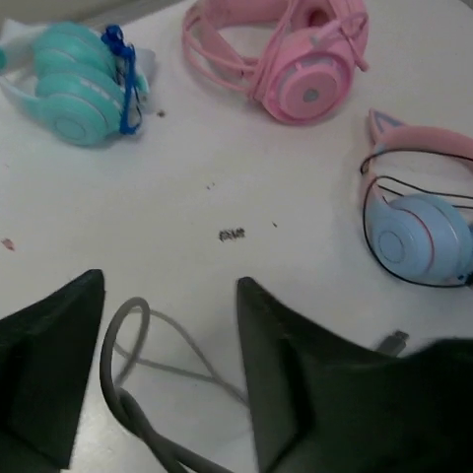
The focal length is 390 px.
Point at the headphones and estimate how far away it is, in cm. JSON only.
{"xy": [300, 79], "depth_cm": 39.6}
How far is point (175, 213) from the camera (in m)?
0.407
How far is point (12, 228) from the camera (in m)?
0.383
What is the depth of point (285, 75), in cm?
40.0
